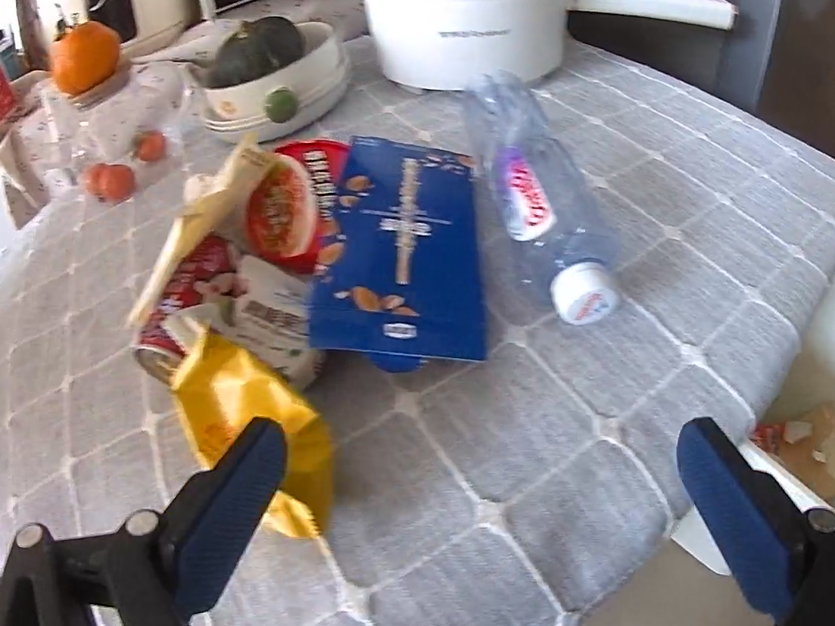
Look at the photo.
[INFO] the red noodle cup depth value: 0.303 metres
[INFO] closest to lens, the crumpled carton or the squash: the crumpled carton
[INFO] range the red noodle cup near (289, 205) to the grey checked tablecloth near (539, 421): 0.220 metres
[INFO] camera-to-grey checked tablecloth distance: 0.219 metres
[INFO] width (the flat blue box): 0.088 metres
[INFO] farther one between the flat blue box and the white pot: the white pot
